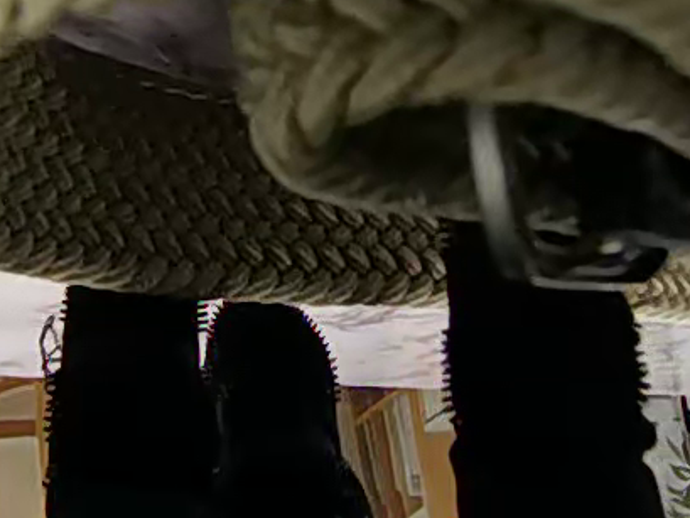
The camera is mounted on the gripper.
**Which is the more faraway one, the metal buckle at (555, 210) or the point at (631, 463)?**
the point at (631, 463)

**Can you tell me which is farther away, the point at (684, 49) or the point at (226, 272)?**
the point at (226, 272)

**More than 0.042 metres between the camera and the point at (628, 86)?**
yes

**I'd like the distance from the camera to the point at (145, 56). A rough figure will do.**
0.11 metres

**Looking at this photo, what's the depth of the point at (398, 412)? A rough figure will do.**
1.02 metres

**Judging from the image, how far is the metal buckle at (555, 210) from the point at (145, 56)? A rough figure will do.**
0.06 metres

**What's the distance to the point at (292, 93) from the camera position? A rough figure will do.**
0.07 metres

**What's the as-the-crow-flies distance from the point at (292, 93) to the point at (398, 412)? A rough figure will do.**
0.97 metres

